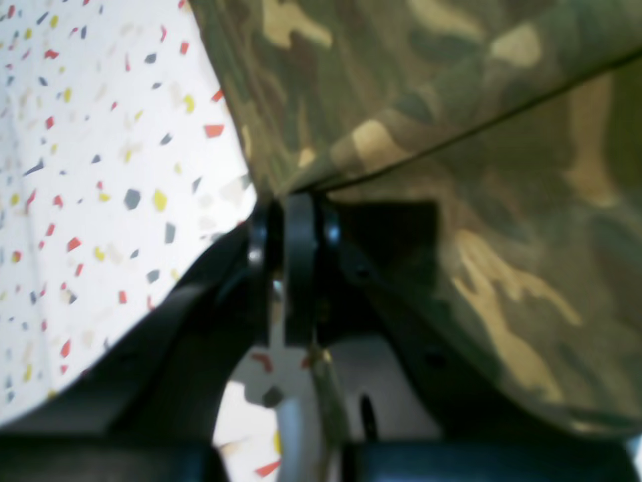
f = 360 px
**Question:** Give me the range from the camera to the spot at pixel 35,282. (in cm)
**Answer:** From where the picture was taken, the spot at pixel 35,282 is about 23.3cm away.

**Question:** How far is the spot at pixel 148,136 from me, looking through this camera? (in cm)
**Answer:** From the viewpoint of this photo, the spot at pixel 148,136 is 20.4cm away.

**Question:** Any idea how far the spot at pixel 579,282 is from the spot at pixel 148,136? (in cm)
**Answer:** In the real scene, the spot at pixel 579,282 and the spot at pixel 148,136 are separated by 21.1cm, point to point.

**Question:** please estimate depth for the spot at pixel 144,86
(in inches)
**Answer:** The spot at pixel 144,86 appears at a camera distance of 8.3in.

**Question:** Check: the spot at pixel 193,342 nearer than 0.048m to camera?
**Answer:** no

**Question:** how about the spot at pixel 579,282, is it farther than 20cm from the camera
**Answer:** no

